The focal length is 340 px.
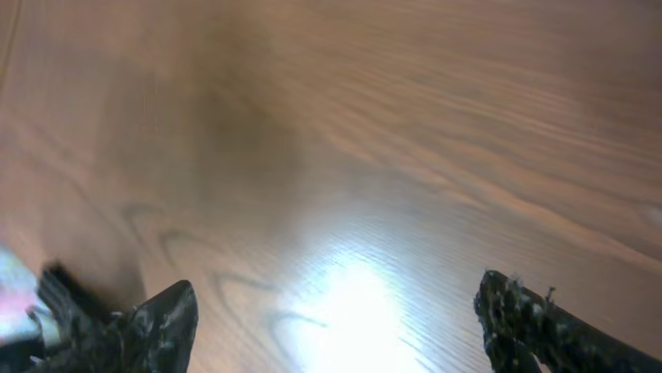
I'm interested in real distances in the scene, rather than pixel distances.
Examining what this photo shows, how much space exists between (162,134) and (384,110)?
12.94 inches

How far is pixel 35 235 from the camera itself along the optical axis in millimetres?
624

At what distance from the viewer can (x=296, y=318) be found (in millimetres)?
386

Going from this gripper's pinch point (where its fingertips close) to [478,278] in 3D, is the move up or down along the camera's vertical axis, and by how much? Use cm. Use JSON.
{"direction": "down", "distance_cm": 5.0}

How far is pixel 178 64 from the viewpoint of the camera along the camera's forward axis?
47.7cm

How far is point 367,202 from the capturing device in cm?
35.2

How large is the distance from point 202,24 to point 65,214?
1.370 feet

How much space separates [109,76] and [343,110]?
42.5 cm

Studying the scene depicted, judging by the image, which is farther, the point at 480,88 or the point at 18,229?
the point at 18,229

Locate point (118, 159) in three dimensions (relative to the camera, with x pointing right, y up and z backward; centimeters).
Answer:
(-33.2, 4.1, -52.8)

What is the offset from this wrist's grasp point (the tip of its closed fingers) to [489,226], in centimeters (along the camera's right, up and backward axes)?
(14.7, -0.3, -20.8)

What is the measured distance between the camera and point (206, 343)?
0.44 meters

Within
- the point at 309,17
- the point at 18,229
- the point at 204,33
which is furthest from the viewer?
the point at 18,229

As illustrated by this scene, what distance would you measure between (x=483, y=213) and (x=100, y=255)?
570 mm

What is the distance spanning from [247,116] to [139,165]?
8.37 inches

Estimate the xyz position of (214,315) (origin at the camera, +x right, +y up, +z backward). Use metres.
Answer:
(-0.148, -0.171, -0.438)

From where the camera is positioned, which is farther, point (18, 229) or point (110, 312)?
point (18, 229)

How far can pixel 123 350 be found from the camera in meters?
0.07

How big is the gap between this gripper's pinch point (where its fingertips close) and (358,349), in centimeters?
29.6

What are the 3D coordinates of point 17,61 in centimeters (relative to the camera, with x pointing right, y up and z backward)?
(-62.4, 24.7, -66.8)

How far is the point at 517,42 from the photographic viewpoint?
296 mm

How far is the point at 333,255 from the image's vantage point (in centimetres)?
36.8

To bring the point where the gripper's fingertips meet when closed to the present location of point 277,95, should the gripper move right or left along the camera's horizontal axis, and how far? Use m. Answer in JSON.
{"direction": "left", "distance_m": 0.060}

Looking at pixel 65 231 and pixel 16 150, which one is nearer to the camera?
pixel 65 231

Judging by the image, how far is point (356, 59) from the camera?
36.2cm

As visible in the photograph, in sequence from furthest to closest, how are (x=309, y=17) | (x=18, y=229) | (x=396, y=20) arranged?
(x=18, y=229) > (x=309, y=17) > (x=396, y=20)

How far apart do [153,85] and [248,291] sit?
0.33 metres
